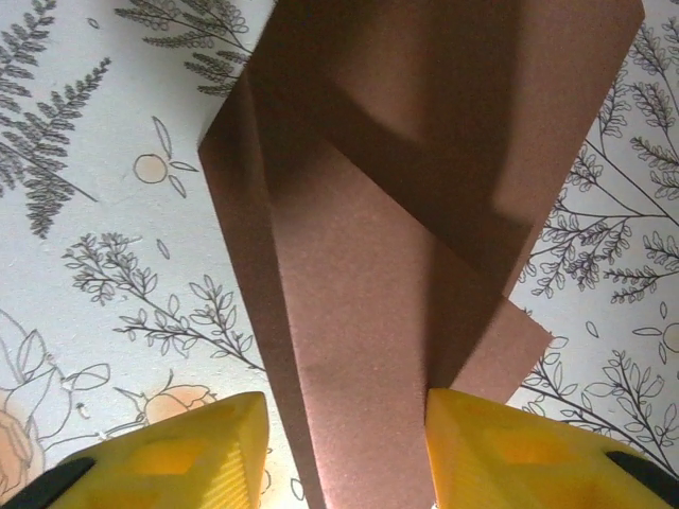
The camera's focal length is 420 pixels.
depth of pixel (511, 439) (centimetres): 7.0
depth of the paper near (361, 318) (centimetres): 10.4
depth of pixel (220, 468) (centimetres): 6.2
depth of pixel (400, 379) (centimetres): 10.5
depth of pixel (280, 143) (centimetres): 10.5
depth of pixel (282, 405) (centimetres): 10.9
